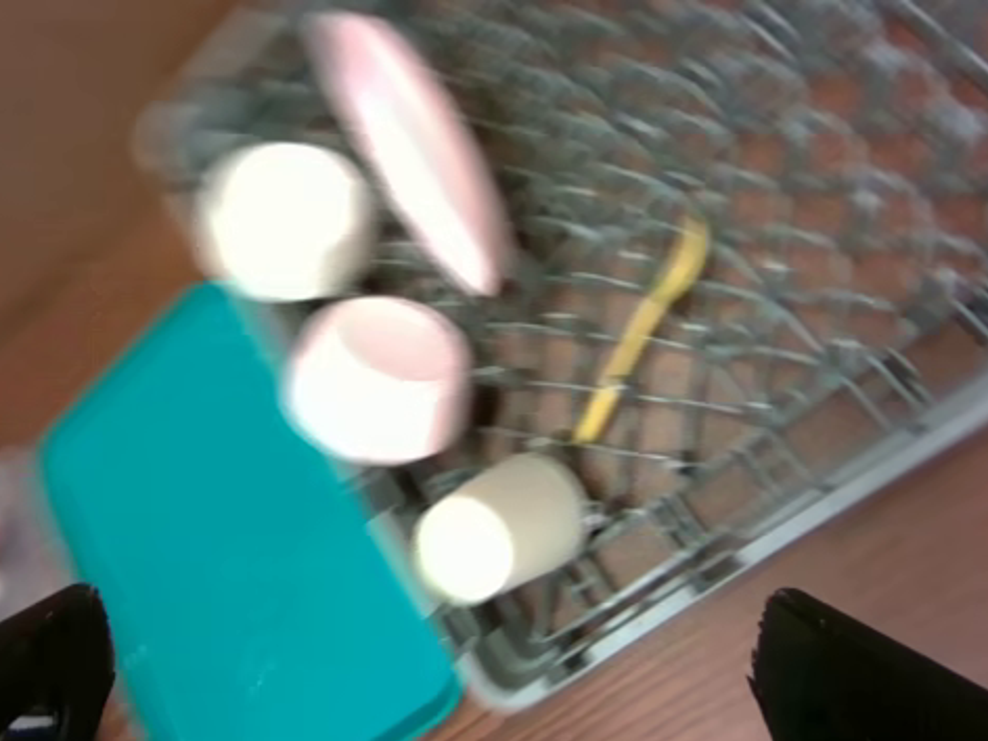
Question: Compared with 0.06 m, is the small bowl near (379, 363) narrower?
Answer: nope

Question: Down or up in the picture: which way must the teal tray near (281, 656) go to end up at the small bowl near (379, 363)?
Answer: up

